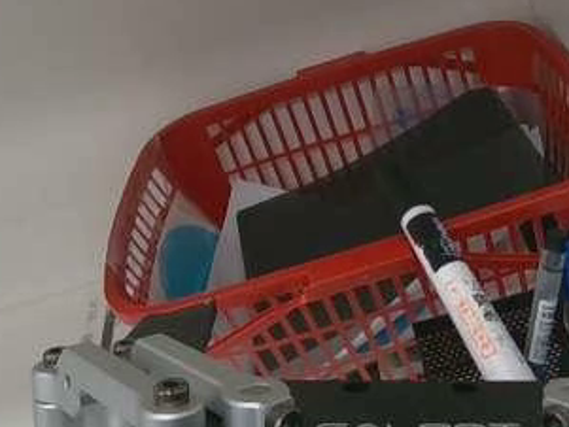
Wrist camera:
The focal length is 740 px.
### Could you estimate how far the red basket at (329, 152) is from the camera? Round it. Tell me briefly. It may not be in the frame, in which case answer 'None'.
Somewhere near 48cm.

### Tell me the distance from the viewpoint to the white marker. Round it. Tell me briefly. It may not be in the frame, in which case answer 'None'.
Somewhere near 27cm.

